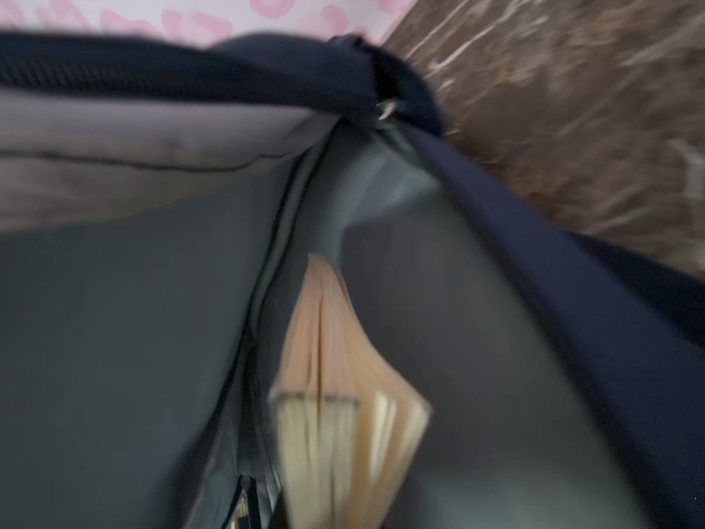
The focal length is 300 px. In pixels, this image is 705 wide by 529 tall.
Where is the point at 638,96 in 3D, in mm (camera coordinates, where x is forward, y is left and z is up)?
(158, -136, 76)

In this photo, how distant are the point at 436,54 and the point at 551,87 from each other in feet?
0.392

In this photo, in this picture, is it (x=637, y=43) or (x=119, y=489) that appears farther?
(x=637, y=43)

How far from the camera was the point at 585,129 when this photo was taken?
0.172 metres

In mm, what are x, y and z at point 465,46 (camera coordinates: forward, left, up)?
(248, -89, 163)

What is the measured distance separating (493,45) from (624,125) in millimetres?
113

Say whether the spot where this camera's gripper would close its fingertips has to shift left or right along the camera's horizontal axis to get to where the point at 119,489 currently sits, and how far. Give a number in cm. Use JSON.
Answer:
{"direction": "left", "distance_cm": 8.5}

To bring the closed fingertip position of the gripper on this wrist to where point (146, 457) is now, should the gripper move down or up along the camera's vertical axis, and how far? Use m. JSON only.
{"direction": "down", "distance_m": 0.030}

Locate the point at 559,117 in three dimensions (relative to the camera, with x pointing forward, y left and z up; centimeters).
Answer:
(18.3, -11.7, 7.8)

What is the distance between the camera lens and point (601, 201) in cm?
16.0

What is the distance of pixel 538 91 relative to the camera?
19.6cm

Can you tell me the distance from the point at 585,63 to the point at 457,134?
7.6 centimetres

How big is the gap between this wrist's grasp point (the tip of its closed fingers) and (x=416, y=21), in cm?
35.5

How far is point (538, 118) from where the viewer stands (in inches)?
7.56

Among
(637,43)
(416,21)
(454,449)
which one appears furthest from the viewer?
(416,21)

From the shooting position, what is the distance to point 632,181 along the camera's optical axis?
0.502 feet

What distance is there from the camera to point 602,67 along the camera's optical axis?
0.565ft

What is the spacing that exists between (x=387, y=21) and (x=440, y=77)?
15.6cm

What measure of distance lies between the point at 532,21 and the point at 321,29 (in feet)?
0.813

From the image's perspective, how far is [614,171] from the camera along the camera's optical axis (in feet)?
0.521

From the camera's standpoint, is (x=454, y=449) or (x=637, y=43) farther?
(x=637, y=43)

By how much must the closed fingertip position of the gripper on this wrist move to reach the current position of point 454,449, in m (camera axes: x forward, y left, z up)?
(0.012, -0.046, -0.009)

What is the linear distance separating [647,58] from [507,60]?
0.078 meters

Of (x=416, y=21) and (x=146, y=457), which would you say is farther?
(x=416, y=21)

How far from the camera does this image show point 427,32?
0.287 metres

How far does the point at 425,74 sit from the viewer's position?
0.278 m

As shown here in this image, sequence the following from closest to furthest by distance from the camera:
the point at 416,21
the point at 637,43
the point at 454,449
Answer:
the point at 454,449
the point at 637,43
the point at 416,21
